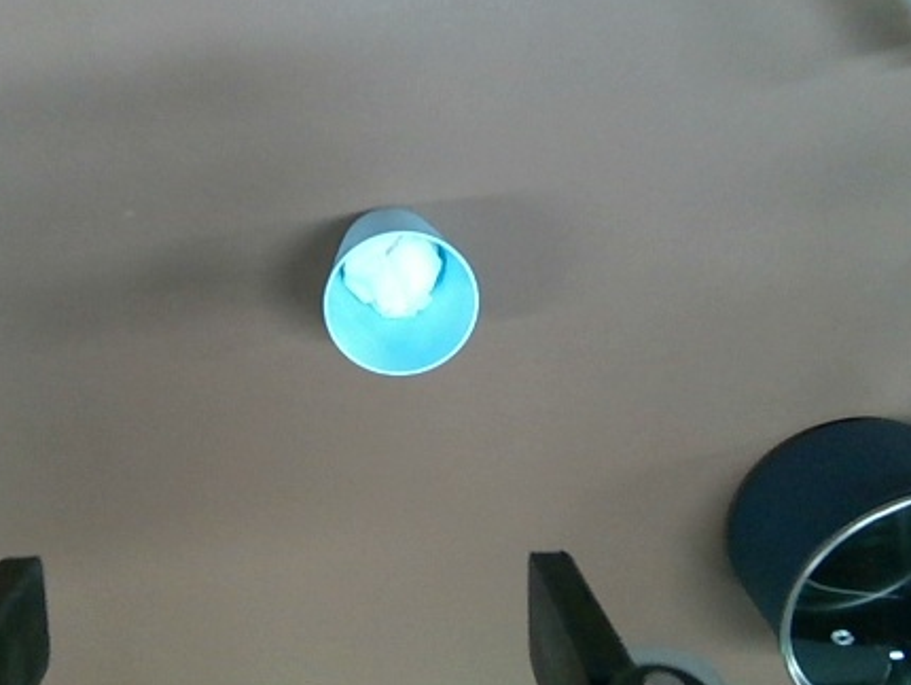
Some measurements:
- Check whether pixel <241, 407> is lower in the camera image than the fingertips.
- no
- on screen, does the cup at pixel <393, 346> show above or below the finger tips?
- above
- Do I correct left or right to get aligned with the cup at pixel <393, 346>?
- right
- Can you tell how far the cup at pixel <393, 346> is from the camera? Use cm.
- 44.1 centimeters
